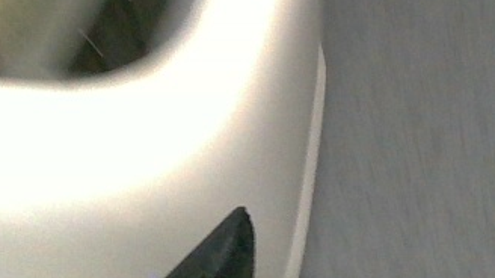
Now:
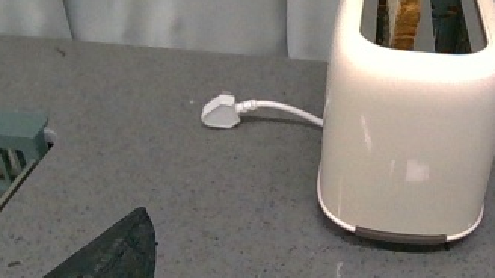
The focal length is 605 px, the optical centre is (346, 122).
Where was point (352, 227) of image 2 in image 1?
out of view
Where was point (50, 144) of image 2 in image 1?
out of view
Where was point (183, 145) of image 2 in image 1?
out of view
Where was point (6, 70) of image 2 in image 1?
out of view
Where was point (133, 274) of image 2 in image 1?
on the gripper
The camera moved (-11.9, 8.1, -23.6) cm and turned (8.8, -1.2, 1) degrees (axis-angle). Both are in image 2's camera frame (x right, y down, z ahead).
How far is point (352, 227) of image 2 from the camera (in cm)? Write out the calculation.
Same point in image 1: out of view, so can't triangulate
Estimated depth ≈ 46.7 cm
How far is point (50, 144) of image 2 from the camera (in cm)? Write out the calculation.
Same point in image 1: out of view, so can't triangulate
Estimated depth ≈ 58.3 cm
